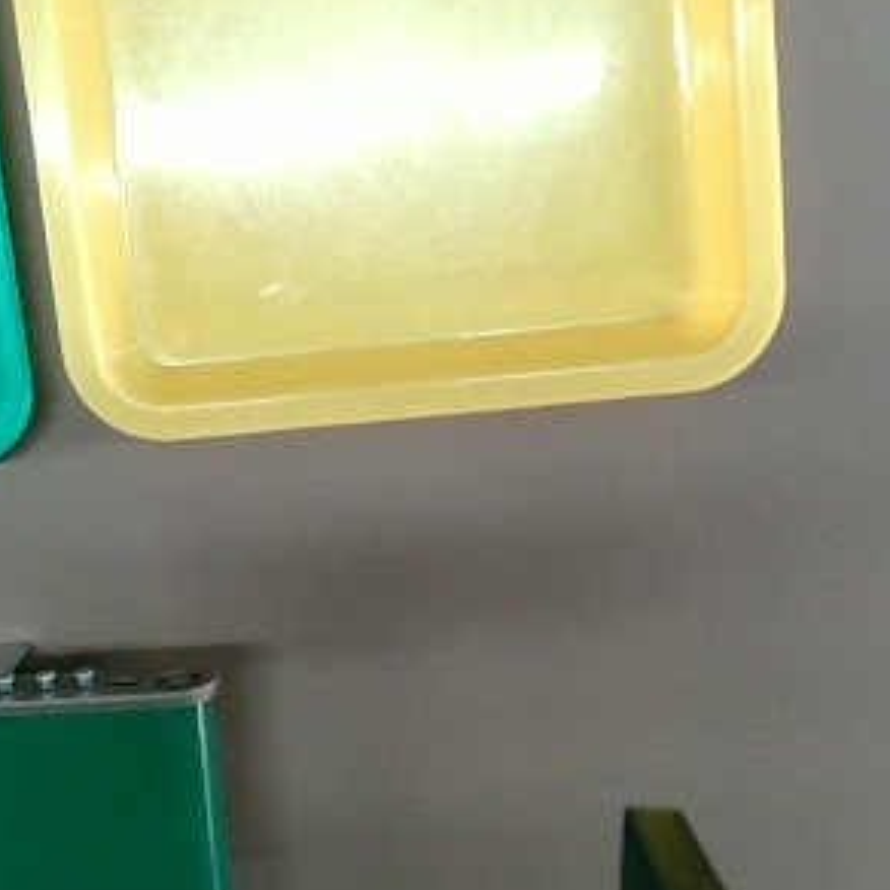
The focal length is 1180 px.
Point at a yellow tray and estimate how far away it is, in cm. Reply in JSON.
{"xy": [388, 38], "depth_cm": 43.8}
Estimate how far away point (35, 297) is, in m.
0.45
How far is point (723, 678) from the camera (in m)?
0.47
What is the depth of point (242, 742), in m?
0.48
